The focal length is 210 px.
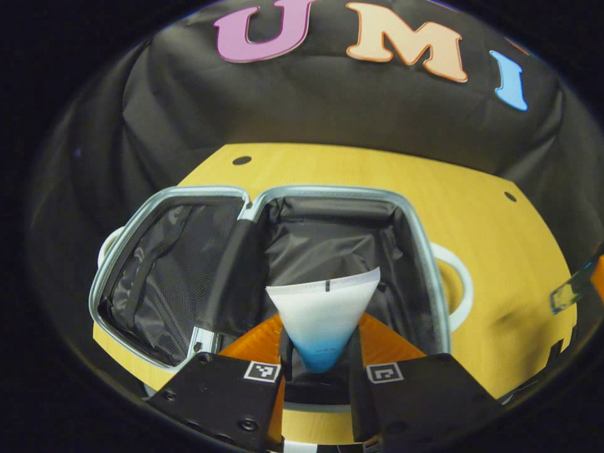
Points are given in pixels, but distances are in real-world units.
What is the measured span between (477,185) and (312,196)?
0.54 m

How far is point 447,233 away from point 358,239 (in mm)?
189

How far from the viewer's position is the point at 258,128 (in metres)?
0.55

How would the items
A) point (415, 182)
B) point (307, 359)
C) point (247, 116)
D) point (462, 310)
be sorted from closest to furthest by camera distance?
point (307, 359), point (462, 310), point (415, 182), point (247, 116)

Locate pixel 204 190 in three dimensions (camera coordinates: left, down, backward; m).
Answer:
(0.167, -0.068, -0.311)

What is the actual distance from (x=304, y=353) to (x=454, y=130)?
680mm

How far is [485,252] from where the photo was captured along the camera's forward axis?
26.5 centimetres

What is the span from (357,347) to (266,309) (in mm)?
161

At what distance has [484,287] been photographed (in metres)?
0.21

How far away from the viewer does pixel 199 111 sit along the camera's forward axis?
0.49m

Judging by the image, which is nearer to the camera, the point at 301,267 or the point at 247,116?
the point at 301,267

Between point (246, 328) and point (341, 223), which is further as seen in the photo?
point (341, 223)

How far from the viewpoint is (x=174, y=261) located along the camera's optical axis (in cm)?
24.0

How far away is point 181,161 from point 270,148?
0.37 metres

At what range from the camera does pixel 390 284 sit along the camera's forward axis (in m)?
0.24

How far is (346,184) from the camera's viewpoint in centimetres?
43.4

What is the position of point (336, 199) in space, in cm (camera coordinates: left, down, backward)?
(-5.2, -4.6, -29.6)

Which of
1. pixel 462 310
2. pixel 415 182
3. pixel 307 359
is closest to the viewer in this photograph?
pixel 307 359

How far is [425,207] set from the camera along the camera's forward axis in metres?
0.37

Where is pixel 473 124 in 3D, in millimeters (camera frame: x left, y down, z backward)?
(-495, -359, -357)

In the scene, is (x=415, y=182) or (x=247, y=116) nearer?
(x=415, y=182)

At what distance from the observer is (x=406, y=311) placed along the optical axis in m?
0.20

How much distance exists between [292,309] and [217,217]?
0.26 meters
